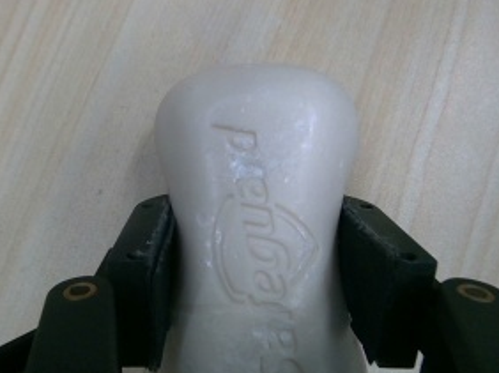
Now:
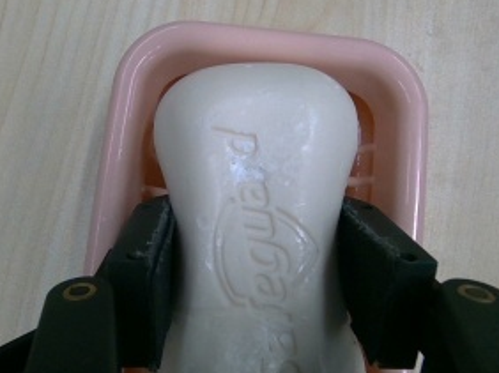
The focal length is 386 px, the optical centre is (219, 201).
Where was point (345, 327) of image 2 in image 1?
on the gripper
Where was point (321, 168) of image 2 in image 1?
moved
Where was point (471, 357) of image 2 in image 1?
on the gripper
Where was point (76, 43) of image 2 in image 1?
out of view
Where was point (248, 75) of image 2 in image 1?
moved
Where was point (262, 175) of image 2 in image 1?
moved
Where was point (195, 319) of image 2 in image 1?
moved
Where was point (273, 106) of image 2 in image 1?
moved
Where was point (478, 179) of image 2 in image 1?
out of view
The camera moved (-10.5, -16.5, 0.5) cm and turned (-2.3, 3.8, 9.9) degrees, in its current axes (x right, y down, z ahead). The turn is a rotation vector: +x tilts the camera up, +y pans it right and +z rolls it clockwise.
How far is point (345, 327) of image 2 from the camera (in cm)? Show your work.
Same point in image 1: it moves with the camera, so can't triangulate
Depth by eye ≈ 7.8 cm
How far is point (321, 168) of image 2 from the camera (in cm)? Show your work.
Same point in image 1: it moved, so can't triangulate
Depth by eye ≈ 7.6 cm
